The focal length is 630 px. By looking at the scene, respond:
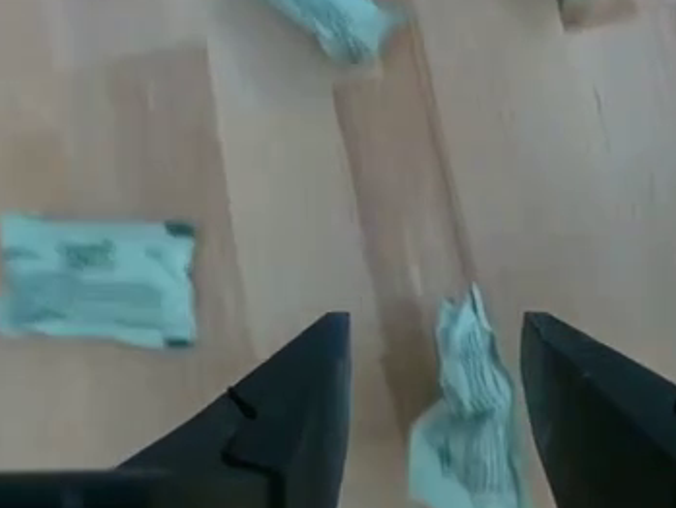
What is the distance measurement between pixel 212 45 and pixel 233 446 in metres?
0.124

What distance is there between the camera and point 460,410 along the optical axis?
139 millimetres

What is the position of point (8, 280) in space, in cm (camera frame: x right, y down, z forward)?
(-8.2, 0.6, 16.3)

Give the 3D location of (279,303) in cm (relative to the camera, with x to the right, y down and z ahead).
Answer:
(-1.4, 1.2, 15.4)

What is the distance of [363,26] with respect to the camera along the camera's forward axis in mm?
145

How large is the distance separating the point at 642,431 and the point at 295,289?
9.7 cm

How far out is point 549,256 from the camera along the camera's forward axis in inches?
5.52

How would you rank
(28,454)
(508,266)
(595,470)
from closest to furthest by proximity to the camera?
(595,470) → (508,266) → (28,454)

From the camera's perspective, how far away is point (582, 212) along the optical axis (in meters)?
0.139

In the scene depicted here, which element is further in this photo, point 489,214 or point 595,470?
point 489,214

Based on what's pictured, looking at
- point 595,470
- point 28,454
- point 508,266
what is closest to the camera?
point 595,470

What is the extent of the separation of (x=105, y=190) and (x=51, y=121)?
0.025m

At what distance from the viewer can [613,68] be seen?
0.139 meters

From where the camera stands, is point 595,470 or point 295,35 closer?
point 595,470

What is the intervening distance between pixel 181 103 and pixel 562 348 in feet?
0.379

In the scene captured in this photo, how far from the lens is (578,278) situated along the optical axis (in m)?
0.138

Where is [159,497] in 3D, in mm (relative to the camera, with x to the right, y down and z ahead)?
(-10, 13, 36)

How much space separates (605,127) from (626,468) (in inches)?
3.58

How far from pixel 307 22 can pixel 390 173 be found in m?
0.041

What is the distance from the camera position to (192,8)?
164 millimetres

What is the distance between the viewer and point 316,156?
0.154 meters

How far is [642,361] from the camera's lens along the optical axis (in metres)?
0.134
